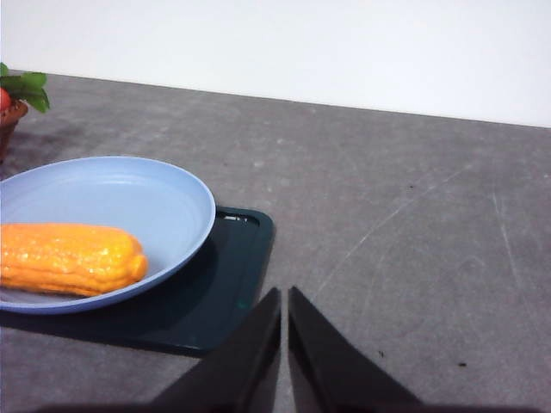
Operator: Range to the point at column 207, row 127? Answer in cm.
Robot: 56.6 cm
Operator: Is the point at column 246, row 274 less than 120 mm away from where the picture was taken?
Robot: no
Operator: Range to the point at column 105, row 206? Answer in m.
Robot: 0.371 m
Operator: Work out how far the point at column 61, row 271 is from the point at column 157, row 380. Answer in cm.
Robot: 9.6 cm
